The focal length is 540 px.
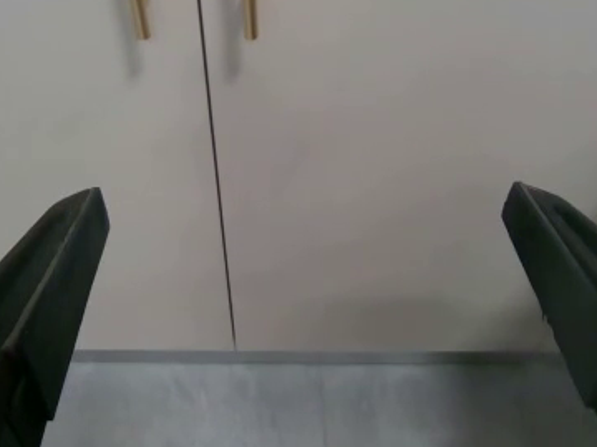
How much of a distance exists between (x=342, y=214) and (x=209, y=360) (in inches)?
15.66

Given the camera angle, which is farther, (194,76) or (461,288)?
(461,288)

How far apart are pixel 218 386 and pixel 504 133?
553 mm

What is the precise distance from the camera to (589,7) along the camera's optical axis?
0.431m

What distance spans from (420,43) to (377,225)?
204mm

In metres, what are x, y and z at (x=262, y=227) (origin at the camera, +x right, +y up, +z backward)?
(-0.039, -0.004, -0.578)

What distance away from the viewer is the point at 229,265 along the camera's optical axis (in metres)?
0.618

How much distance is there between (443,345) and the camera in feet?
2.439

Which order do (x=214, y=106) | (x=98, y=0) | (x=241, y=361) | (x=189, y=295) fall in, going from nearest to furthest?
1. (x=98, y=0)
2. (x=214, y=106)
3. (x=189, y=295)
4. (x=241, y=361)

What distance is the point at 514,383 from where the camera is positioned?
842mm

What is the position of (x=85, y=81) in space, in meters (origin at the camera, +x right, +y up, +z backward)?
(-0.181, 0.120, -0.450)

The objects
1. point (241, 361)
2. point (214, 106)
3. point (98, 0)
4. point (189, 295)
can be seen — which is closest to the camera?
point (98, 0)

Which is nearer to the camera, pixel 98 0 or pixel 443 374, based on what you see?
pixel 98 0

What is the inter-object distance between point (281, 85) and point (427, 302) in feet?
1.145

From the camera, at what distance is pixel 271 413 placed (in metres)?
0.797

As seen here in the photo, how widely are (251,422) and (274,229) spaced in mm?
355

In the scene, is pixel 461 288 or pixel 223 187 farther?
pixel 461 288

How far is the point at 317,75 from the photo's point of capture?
0.459 meters

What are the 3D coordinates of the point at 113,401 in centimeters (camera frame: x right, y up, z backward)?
(-27.8, -26.8, -79.6)

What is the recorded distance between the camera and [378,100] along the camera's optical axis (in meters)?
0.477

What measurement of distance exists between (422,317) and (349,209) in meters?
0.216

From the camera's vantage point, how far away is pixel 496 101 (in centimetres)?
48.5

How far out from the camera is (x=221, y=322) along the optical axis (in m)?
0.692
